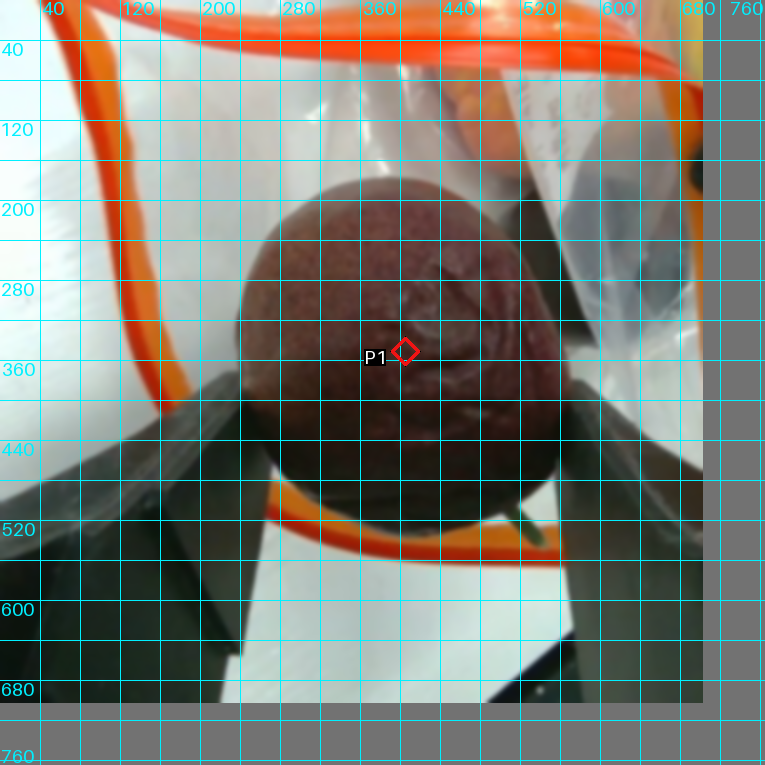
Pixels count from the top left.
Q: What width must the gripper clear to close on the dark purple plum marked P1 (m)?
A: 0.049 meters
